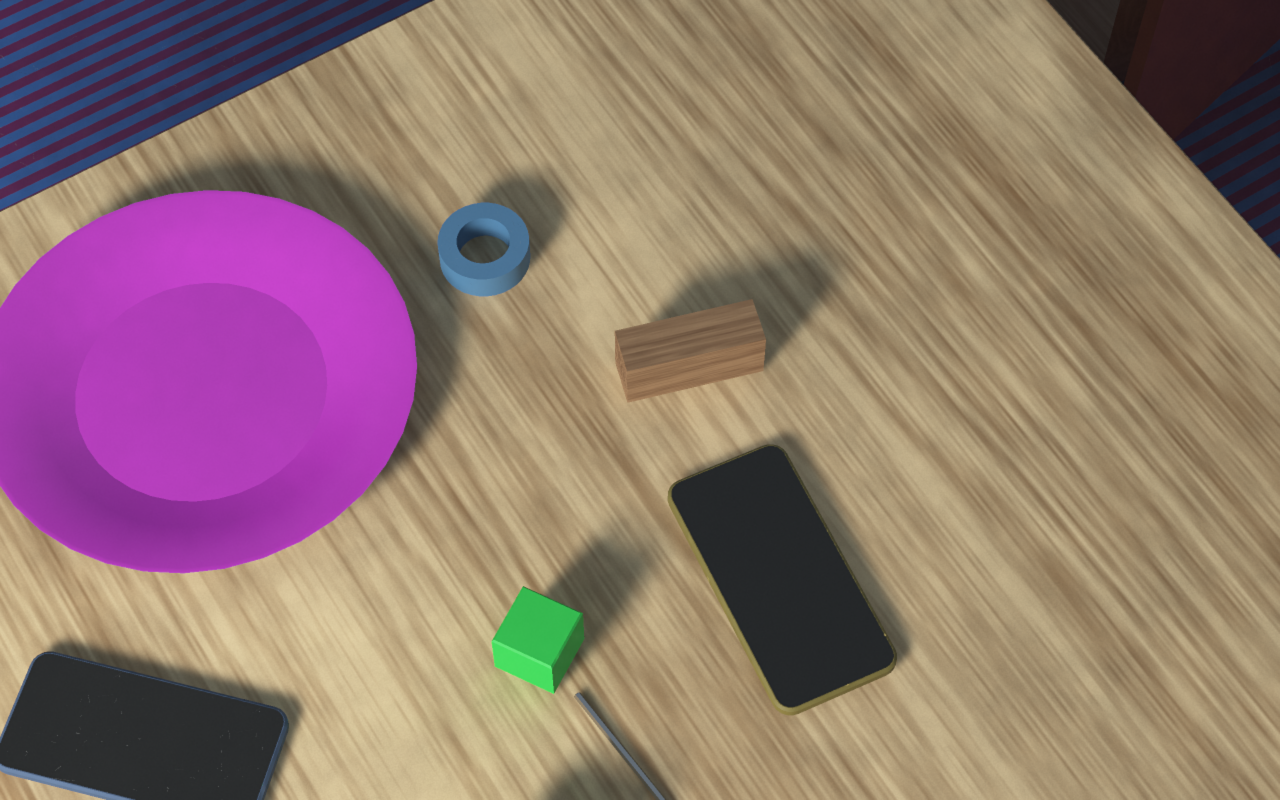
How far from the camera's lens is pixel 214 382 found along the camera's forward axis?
141.2cm

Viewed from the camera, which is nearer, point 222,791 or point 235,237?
point 222,791

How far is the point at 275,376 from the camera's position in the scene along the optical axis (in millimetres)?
1414

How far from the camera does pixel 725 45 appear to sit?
1.536 meters

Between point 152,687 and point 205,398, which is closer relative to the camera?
point 152,687

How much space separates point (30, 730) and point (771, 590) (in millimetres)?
408

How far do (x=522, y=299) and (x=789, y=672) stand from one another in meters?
0.286

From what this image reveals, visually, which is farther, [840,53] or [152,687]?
[840,53]

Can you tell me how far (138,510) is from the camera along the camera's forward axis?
136.7 cm

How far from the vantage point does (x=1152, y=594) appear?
4.427 feet

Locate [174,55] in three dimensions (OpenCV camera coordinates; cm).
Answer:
(-44.5, -33.0, 232.2)

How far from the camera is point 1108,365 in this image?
1421 millimetres

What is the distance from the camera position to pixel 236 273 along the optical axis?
144.6cm

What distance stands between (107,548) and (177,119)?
101.5 cm

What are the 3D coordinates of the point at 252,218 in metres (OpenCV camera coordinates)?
(-0.232, -0.108, 1.451)

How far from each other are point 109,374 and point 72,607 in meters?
0.147

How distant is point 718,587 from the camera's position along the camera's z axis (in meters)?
1.343

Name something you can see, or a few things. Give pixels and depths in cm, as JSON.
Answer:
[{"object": "phone", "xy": [781, 579], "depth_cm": 134.5}]
